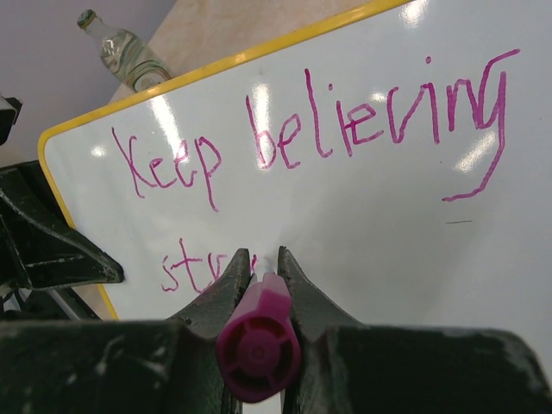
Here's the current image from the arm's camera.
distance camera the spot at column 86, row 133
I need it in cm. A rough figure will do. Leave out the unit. 24
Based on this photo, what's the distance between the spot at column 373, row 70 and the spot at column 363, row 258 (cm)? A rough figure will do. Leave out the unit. 10
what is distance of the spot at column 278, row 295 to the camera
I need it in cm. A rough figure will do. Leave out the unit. 8
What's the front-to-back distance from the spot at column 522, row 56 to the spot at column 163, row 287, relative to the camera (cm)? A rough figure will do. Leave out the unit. 13
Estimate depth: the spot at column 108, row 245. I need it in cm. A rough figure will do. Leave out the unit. 27
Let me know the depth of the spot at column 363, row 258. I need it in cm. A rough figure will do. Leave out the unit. 19
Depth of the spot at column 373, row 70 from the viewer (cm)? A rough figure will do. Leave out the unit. 16
